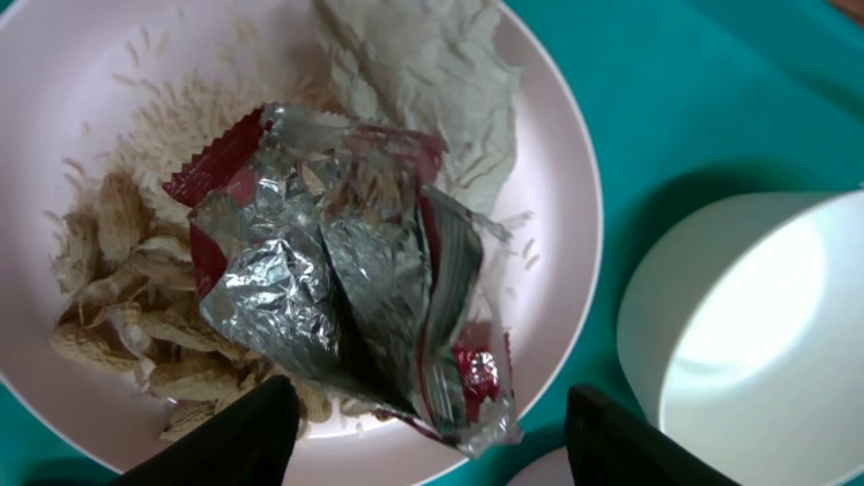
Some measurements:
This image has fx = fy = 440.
Does the round white plate at (68, 103) lie left or right of the jaws? Reply in plain English. Left, I think.
What's the camera's distance to the round white plate at (68, 103), in cm? Reply in plain English. About 12 cm from the camera.
How far do you have to raise or lower the gripper, in its own frame, to point straight at the round white plate at (68, 103), in cm? Reply in plain English. Moving 5 cm up aligns it.
